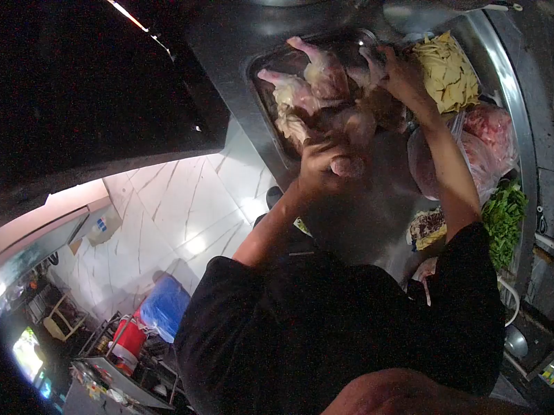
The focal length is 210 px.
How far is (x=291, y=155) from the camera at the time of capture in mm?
405

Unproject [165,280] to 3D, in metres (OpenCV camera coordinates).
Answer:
(-0.894, 0.570, 1.438)

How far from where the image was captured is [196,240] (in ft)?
4.644

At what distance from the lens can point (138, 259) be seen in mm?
1550

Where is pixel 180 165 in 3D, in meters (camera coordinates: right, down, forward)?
(-0.623, -0.264, 1.246)

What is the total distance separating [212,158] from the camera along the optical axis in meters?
1.238

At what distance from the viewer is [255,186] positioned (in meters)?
1.293

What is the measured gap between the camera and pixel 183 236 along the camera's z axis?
141.2 cm

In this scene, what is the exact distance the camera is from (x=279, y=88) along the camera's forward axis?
381mm

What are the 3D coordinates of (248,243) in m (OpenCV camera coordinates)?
(-0.050, 0.063, 0.371)

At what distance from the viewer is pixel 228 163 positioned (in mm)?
1249

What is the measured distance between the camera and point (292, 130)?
34.6 centimetres
